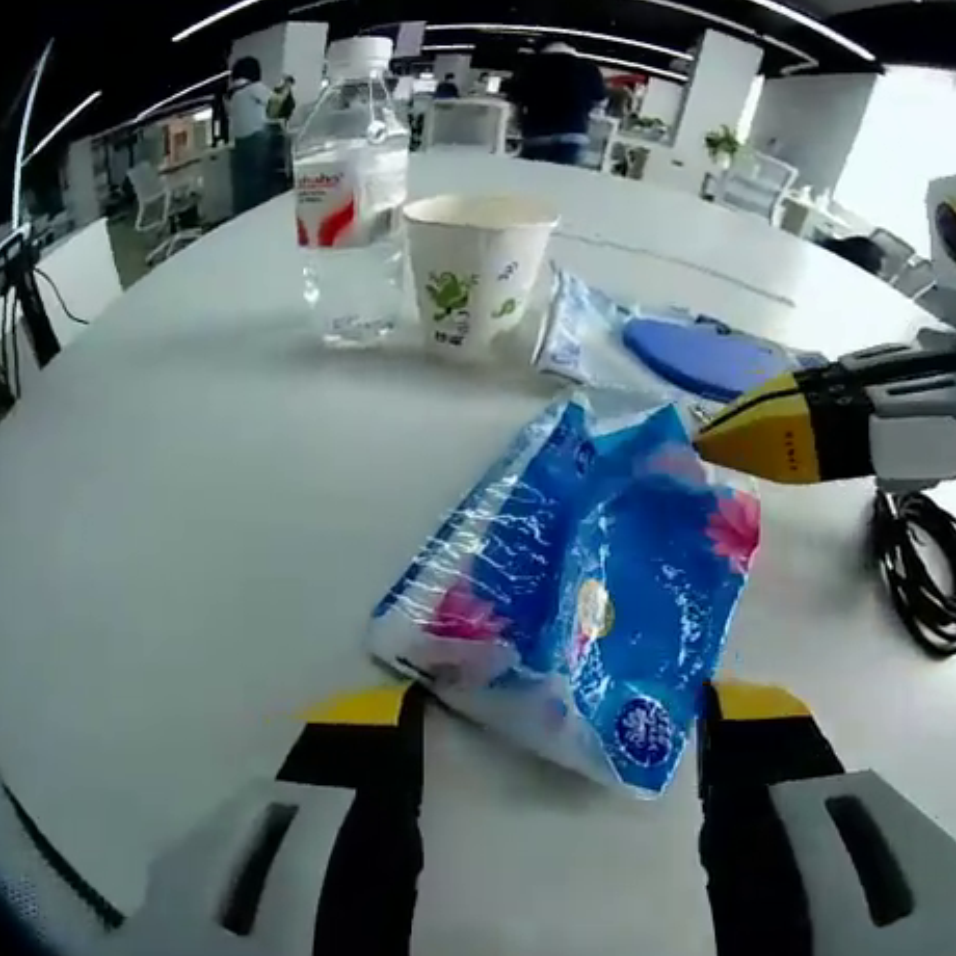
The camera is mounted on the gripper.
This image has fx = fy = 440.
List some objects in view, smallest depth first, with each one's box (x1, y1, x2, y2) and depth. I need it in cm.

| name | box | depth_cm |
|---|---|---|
| clear plastic bottle | [293, 37, 409, 345] | 13.9 |
| paper cup | [403, 195, 559, 360] | 17.6 |
| blue white plastic package | [532, 264, 825, 407] | 23.9 |
| white office chair | [580, 114, 619, 172] | 203.4 |
| white office chair | [715, 148, 798, 222] | 216.2 |
| green potted plant | [705, 125, 742, 166] | 227.3 |

